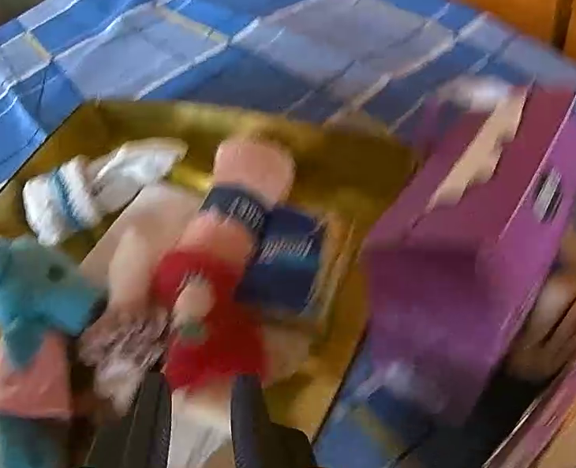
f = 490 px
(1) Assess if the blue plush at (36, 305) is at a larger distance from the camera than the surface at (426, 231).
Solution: yes
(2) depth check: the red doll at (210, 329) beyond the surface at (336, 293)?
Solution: no
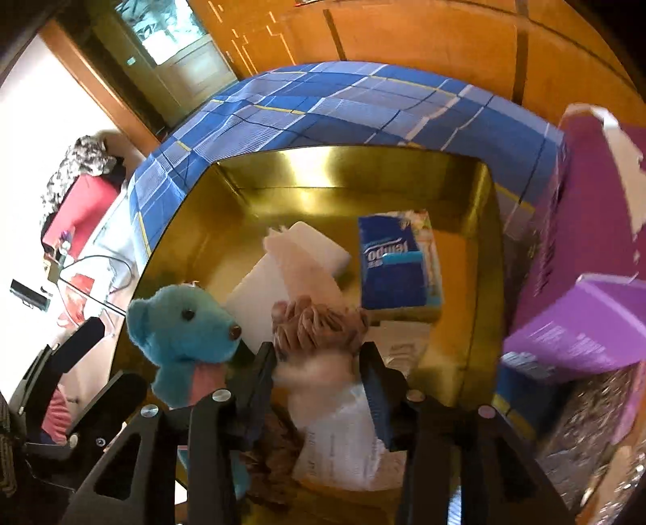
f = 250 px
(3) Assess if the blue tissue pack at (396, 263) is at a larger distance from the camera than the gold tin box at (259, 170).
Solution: no
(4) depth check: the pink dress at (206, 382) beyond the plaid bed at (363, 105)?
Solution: no
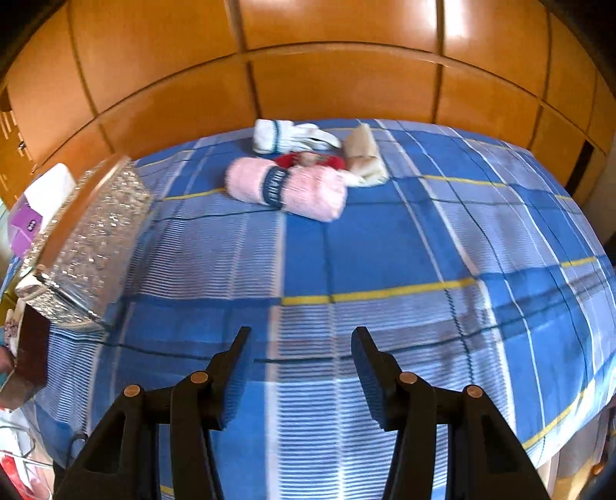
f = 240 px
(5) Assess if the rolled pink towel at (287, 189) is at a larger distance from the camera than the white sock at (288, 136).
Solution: no
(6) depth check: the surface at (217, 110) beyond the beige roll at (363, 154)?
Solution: yes
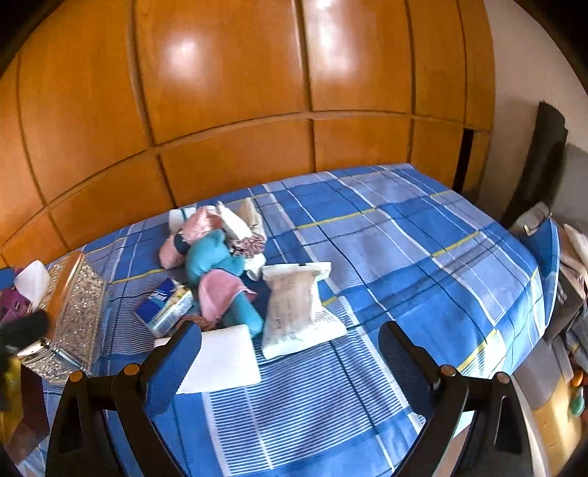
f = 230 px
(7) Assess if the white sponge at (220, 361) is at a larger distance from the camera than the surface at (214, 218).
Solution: no
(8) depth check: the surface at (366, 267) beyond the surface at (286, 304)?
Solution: yes
